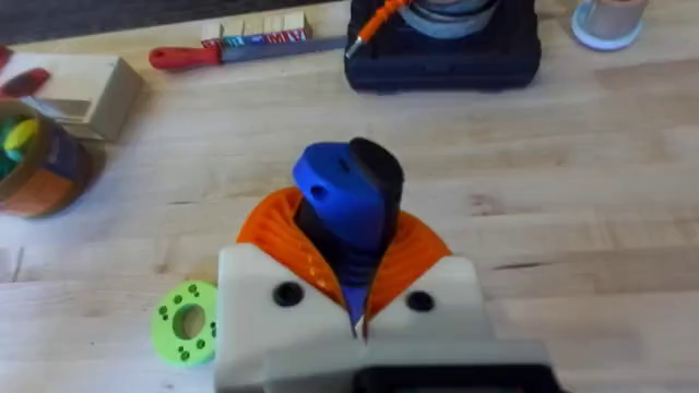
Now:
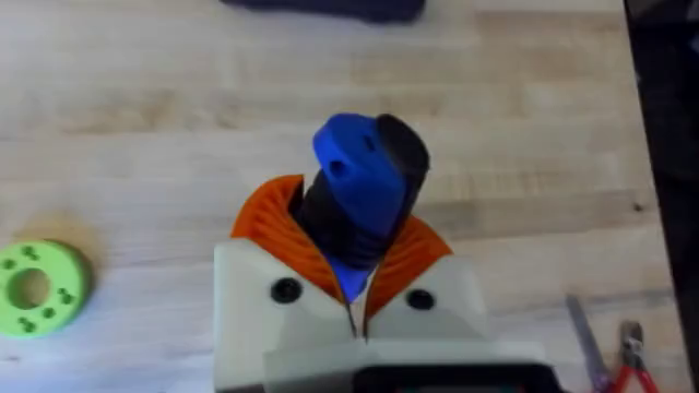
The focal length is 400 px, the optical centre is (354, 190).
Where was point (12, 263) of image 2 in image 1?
[180, 299]
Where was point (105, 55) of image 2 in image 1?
[263, 135]
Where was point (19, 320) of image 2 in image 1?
[178, 349]
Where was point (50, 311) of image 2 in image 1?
[202, 343]
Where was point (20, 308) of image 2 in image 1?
[181, 338]
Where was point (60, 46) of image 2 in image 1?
[233, 131]
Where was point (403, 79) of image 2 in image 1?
[521, 134]
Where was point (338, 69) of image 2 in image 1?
[455, 131]
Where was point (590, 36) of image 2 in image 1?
out of view
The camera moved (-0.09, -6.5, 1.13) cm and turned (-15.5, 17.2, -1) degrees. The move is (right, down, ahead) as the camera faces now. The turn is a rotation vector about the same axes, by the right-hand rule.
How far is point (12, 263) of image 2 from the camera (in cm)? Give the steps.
Same point in image 1: (180, 299)
Lens distortion: small
Corrected for the turn = (180, 299) rotated by (15.5, -17.2, 1) degrees = (20, 193)
Parallax in y = 193 - 263 = -70 px
Pixels from centre = 193 - 190 = 3 px
Depth = (focal length * move down - pixels from centre * move ahead) / parallax = (400 * (-6.5) - 3 * 1.13) / (-70) = (-2600 - 3.39) / (-70) = -2603.39 / (-70) = 37.2 cm
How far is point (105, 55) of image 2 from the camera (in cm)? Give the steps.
Same point in image 1: (263, 135)
Lens distortion: small
Corrected for the turn = (263, 135) rotated by (15.5, -17.2, 1) degrees = (109, -3)
Parallax in y = -3 - 55 = -58 px
Pixels from centre = -3 - 190 = -193 px
Depth = (focal length * move down - pixels from centre * move ahead) / parallax = (400 * (-6.5) - (-193) * 1.13) / (-58) = (-2600 - (-218.09)) / (-58) = -2381.91 / (-58) = 41.1 cm
